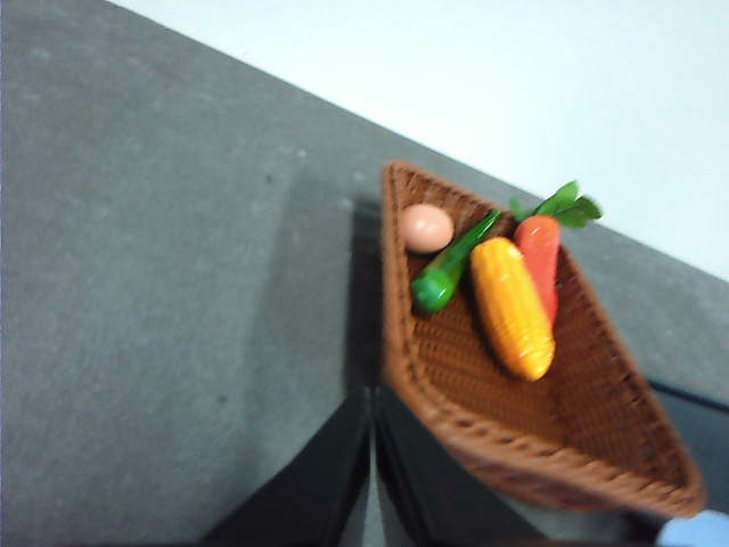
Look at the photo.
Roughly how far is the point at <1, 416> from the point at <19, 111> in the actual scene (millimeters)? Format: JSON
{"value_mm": 264}

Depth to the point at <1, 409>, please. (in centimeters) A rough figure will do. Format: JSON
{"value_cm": 21}

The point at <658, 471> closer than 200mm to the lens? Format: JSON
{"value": false}

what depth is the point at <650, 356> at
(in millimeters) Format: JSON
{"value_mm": 557}

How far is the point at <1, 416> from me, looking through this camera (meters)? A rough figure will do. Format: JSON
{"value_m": 0.21}

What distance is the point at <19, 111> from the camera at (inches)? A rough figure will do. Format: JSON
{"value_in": 15}

